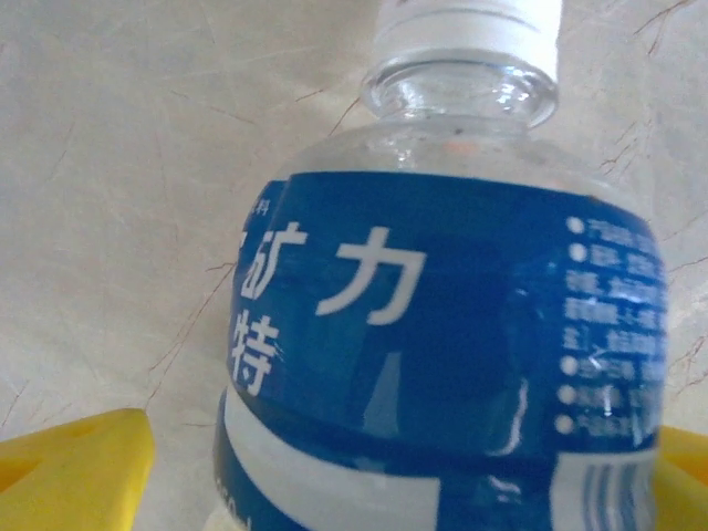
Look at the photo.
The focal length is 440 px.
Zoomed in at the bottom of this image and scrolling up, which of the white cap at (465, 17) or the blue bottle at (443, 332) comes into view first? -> the blue bottle
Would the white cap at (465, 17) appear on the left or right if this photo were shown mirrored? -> left
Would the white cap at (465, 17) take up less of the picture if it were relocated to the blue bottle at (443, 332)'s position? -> no
